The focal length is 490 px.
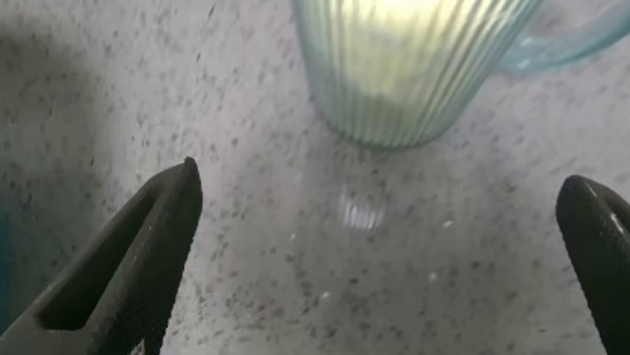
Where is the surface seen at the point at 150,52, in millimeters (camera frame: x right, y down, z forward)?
(-73, -55, 225)

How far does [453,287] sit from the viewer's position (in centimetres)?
18.7

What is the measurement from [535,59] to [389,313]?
132 millimetres

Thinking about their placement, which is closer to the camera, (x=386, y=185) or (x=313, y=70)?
(x=313, y=70)

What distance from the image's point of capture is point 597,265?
0.330 feet

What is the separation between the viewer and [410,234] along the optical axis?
0.637ft

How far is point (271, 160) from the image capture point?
20.6 cm

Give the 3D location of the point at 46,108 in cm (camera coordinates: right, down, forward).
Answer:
(-11.5, -2.9, 21.7)

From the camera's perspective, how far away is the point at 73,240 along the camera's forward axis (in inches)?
7.73

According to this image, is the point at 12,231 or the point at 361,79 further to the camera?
the point at 12,231

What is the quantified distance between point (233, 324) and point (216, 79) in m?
0.105

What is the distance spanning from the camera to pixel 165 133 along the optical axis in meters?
0.211

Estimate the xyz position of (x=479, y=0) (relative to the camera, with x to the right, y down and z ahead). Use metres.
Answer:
(0.037, -0.039, 0.110)

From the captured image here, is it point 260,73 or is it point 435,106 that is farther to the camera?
point 260,73

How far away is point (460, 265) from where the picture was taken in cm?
19.0

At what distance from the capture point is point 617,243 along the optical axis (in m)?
0.093

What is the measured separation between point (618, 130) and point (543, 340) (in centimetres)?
9.8

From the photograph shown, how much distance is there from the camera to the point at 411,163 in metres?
0.204

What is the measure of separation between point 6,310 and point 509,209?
0.198m

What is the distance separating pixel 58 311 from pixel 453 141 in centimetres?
16.7

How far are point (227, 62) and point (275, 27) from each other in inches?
1.08

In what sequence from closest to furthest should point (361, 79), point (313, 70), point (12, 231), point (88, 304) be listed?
point (88, 304), point (361, 79), point (313, 70), point (12, 231)

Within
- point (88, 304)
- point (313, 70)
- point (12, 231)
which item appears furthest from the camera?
point (12, 231)
